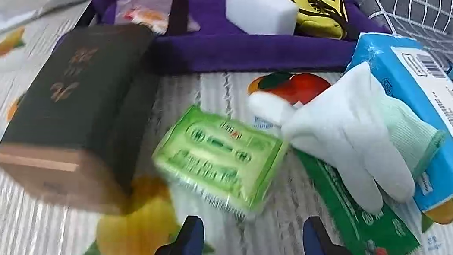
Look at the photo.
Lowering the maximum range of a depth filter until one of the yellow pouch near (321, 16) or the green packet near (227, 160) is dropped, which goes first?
The yellow pouch.

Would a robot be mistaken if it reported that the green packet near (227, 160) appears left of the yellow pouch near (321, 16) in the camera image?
No.

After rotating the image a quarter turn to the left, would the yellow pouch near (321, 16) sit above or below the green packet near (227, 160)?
Above.

